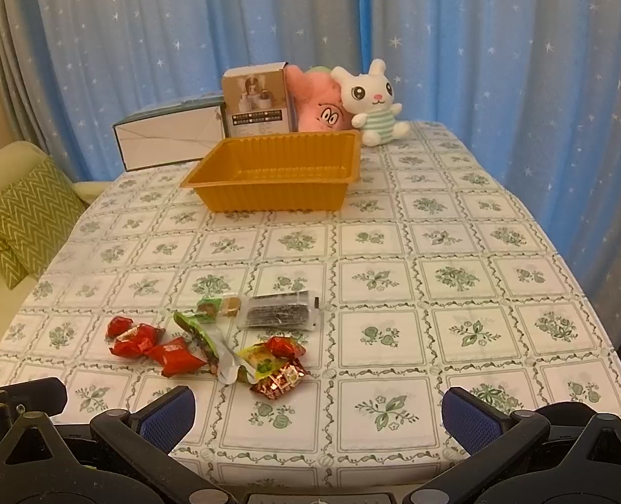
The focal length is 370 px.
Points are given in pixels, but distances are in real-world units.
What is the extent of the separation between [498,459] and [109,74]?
5.019ft

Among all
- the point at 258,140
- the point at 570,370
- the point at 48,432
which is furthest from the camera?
the point at 258,140

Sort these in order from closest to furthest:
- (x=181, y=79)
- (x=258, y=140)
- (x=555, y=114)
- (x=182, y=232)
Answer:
(x=182, y=232) < (x=258, y=140) < (x=555, y=114) < (x=181, y=79)

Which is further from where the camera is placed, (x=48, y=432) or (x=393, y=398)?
(x=393, y=398)

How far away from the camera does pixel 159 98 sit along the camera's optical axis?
1.152 meters

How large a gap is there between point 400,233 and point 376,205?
0.082m

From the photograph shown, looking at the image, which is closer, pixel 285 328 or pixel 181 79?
pixel 285 328

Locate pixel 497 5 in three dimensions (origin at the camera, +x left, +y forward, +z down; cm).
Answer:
(-47.0, 73.7, -66.1)

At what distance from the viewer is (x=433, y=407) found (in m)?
0.301

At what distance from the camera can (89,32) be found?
1061mm

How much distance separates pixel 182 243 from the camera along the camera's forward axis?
56.0 cm

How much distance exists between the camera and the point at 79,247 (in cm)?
59.0

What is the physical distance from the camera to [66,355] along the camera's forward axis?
389 millimetres

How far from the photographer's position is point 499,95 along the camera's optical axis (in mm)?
885

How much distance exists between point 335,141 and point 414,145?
215mm

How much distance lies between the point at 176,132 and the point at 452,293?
68.6 centimetres

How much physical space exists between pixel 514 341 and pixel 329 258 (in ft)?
0.827

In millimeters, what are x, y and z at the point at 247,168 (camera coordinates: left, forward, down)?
(126, 738, -169)

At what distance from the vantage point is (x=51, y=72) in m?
1.184

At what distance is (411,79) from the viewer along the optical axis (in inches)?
35.15

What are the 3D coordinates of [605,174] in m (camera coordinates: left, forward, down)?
(-0.905, 0.891, -0.275)

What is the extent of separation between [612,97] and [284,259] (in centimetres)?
102.9

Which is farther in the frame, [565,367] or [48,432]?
[565,367]
